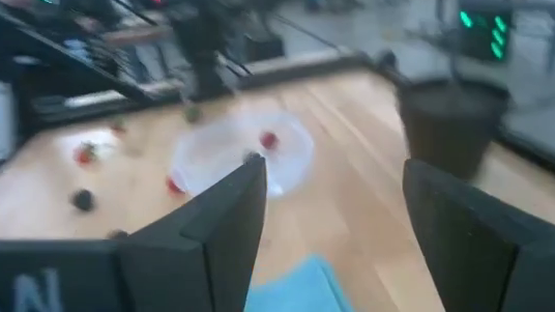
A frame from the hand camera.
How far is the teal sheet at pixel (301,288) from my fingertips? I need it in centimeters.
Around 17.9 cm, I'd say.
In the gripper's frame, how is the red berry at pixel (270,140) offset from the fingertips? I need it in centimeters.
It's 5.6 cm left, 13.4 cm down and 35.6 cm forward.
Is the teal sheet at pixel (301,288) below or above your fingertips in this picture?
The teal sheet at pixel (301,288) appears below the fingertips in the picture.
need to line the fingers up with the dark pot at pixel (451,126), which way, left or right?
Should be right.
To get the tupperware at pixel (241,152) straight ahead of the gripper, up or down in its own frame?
Go down.
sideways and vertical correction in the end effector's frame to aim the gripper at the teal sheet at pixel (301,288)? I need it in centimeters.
You'd move 1.1 cm left and 14.8 cm down.
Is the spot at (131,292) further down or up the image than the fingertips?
In the image, the spot at (131,292) appears further down.
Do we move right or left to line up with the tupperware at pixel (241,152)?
My answer: left.
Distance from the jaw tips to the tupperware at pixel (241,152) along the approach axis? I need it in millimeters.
The tupperware at pixel (241,152): 346 mm.
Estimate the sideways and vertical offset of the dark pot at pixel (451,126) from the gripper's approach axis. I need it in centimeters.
To line the gripper up with the dark pot at pixel (451,126) in its own frame, it should move 13.9 cm right and 6.2 cm down.
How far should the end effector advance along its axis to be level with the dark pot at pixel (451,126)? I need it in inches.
Something like 8.6 in.
